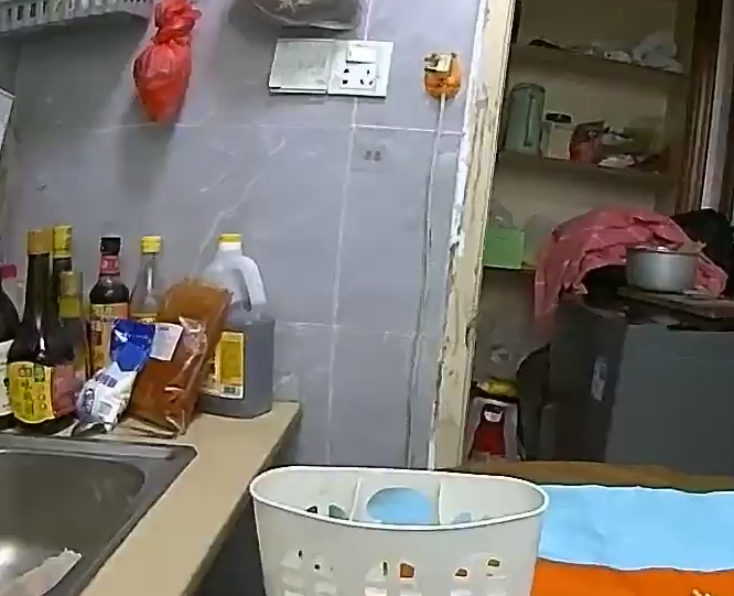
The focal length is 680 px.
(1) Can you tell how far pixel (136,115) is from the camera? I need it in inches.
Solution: Around 39.5 in
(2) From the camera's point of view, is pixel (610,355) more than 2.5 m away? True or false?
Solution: False
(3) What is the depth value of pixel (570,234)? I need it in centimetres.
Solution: Around 205.8 cm
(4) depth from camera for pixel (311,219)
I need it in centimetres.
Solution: Around 100.1 cm
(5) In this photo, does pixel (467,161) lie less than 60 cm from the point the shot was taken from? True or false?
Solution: False
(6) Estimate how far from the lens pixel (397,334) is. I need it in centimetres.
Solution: Around 101.2 cm
